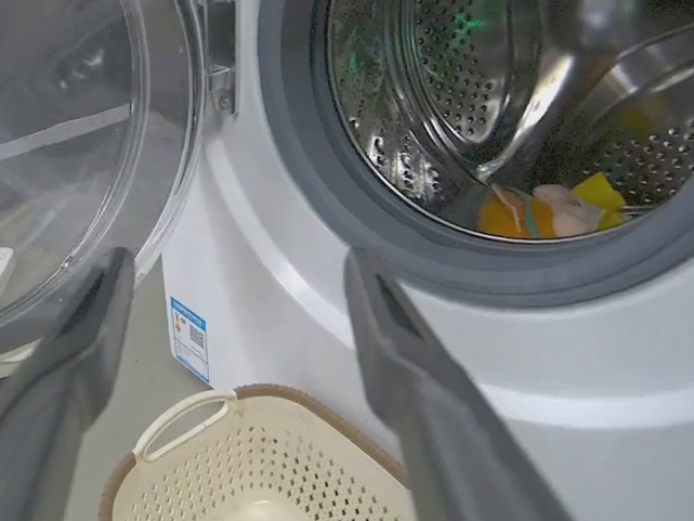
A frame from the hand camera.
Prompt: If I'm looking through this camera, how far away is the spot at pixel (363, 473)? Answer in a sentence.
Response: Its depth is about 52.1cm.

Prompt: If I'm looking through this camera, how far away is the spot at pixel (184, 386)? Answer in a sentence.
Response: Its depth is about 72.0cm.

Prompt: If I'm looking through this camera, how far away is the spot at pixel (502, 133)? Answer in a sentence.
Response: Its depth is about 76.1cm.

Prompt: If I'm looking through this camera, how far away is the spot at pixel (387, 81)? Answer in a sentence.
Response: Its depth is about 76.4cm.

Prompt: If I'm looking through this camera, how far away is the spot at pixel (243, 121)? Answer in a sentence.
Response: Its depth is about 48.4cm.

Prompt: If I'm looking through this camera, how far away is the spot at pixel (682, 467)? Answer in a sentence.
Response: Its depth is about 36.4cm.

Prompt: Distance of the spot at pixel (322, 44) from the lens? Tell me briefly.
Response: 45.5cm or so.

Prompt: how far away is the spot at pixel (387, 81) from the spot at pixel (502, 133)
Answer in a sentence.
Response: My estimate is 16.9cm.

